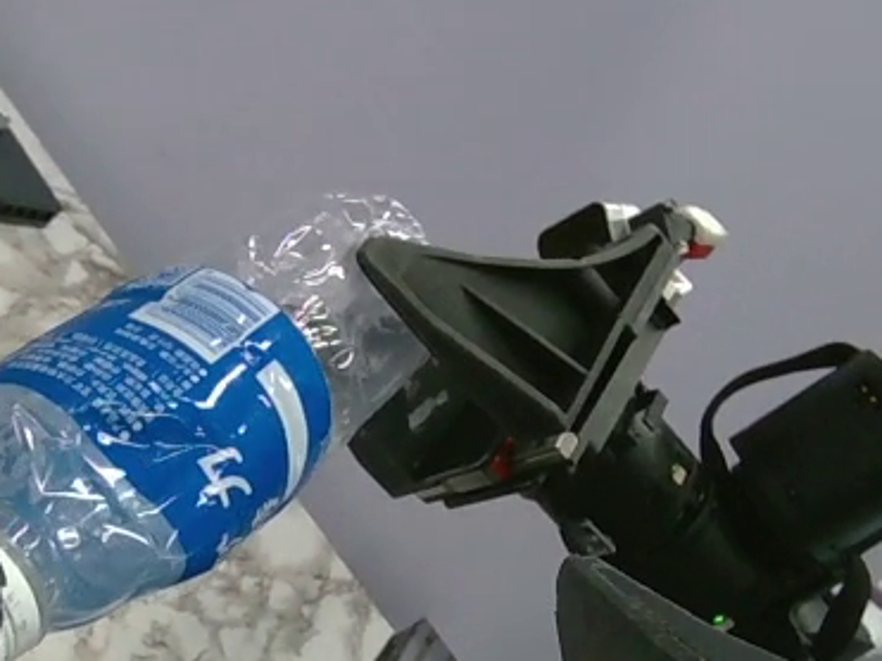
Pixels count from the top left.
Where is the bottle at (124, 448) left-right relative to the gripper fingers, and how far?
left by 3.2 centimetres
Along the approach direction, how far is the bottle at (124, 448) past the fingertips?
3.9 centimetres
